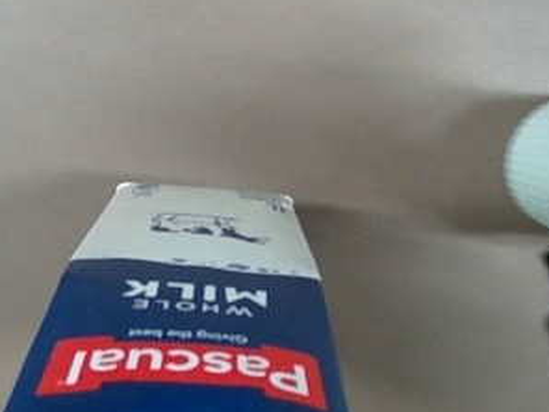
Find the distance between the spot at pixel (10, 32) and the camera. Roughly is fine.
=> Approximately 0.39 meters.
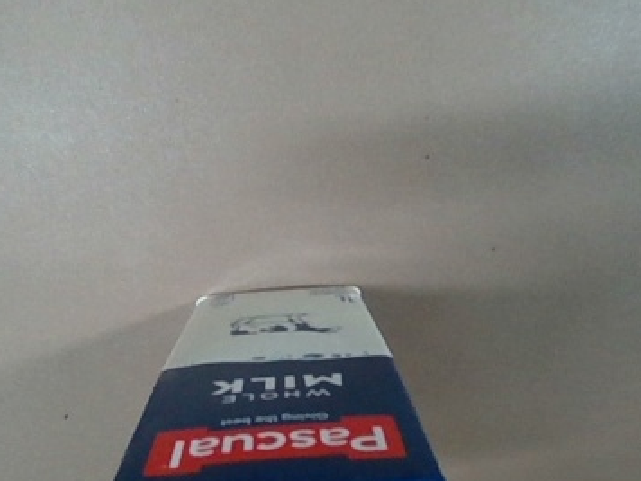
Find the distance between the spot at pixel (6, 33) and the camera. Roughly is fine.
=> Approximately 0.30 meters.
